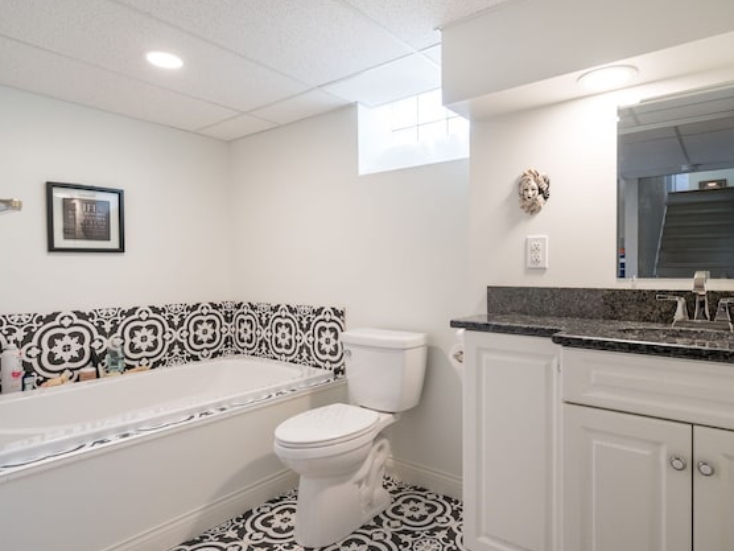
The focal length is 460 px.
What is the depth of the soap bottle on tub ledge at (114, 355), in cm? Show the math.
Opposite edges: (114, 336), (114, 374)
Real span ≈ 23.0 cm
Span in pixels = 374 - 336 = 38 px
Depth = focal length * real span / span in pixels = 460 * 23.0 / 38 = 278.4 cm
